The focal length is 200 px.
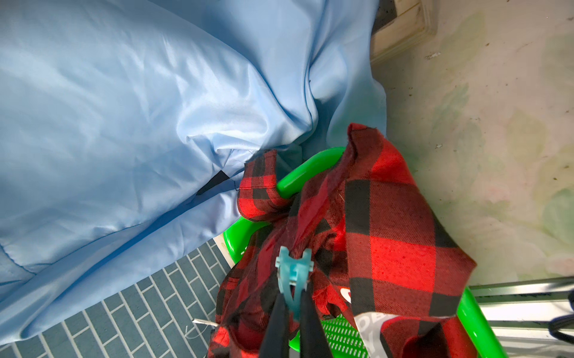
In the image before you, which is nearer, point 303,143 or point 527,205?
point 527,205

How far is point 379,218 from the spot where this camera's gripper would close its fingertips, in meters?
0.075

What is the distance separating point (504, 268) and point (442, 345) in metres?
0.100

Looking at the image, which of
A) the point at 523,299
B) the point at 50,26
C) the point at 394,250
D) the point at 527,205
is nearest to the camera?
the point at 394,250

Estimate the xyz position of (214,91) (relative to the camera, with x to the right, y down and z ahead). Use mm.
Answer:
(-88, -102, 237)

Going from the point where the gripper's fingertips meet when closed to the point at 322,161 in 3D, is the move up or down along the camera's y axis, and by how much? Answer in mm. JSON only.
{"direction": "up", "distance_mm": 71}

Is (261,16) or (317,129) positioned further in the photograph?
(317,129)

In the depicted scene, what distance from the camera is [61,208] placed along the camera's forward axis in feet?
0.648

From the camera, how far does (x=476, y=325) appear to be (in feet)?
0.474

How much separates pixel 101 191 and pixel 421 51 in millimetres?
348

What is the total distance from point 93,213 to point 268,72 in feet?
0.761

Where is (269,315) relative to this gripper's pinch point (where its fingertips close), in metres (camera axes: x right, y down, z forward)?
(-0.017, 0.054, 0.077)

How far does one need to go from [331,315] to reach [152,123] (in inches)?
14.13

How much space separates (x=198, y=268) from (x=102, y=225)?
1.933 feet

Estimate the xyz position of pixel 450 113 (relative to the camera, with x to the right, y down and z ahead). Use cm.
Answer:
(15.3, -6.3, 19.1)

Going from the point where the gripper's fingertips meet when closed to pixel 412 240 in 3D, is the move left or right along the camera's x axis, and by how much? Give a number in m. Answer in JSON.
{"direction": "right", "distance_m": 0.076}

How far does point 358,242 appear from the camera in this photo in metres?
0.136

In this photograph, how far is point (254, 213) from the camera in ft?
0.935

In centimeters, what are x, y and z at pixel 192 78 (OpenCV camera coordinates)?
(-10.6, -10.8, 22.2)

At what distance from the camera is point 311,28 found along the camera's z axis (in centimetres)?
19.5

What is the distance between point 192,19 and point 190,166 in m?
0.159

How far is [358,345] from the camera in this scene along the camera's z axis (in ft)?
0.903

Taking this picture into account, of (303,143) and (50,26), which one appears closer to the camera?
(50,26)

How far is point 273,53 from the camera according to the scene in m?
0.218

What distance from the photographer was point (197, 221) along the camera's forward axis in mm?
270

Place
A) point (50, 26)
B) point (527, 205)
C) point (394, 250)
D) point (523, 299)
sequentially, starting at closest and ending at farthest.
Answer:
point (394, 250)
point (50, 26)
point (527, 205)
point (523, 299)

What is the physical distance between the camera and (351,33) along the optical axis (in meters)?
0.168
